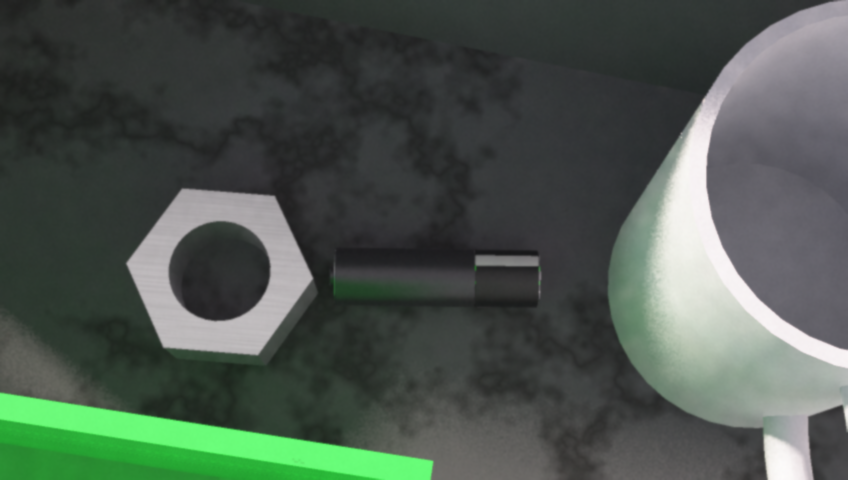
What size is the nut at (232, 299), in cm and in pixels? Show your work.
Physical size: about 4.7 cm
Endpoints: (181, 191), (263, 365)
Size in the image = sqrt((263 - 181)^2 + (365 - 191)^2) = 192 px
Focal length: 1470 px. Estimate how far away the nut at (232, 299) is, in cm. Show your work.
Distance = focal length * physical size / size in the image = 1470 * 4.7 / 192 = 36.0 cm
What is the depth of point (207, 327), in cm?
34.6
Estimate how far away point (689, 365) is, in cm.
32.0
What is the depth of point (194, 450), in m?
0.244
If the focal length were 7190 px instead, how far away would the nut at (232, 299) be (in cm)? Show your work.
Distance = focal length * physical size / size in the image = 7190 * 4.7 / 192 = 176.0 cm
